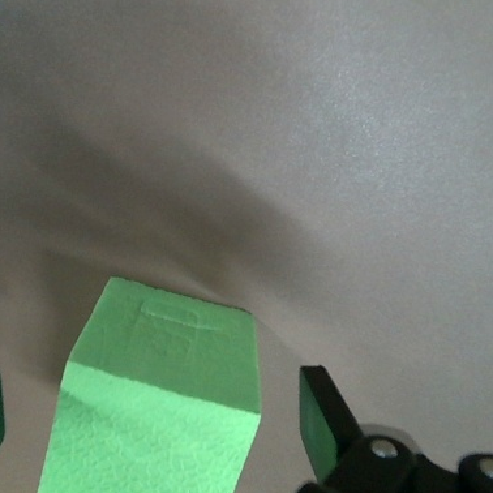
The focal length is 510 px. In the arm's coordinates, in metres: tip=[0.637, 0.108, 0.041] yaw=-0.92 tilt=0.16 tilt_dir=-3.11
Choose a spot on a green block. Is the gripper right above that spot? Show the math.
Green block: at (158, 415)
Where the gripper would land: (152, 373)
Gap right in the picture ≈ 0.005 m
Gap up in the picture ≈ 0.000 m
Picture right, in the arm's axes = (cos(yaw), sin(yaw)) = (cos(-0.92), sin(-0.92)) = (0.606, -0.796)
Picture up, in the arm's axes = (-sin(yaw), cos(yaw)) = (0.796, 0.606)
Move = gap right * picture right + gap up * picture up = 0.005 * (0.606, -0.796) + 0.000 * (0.796, 0.606) = (0.003, -0.004) m
Goal = tip + move = (0.637, 0.108) + (0.003, -0.004) = (0.640, 0.104) m
Length of the move = sqrt(0.003^2 + (-0.004)^2) = 0.005 m
Lined up (within 0.02 m)? 0.005 < 0.02, so yes
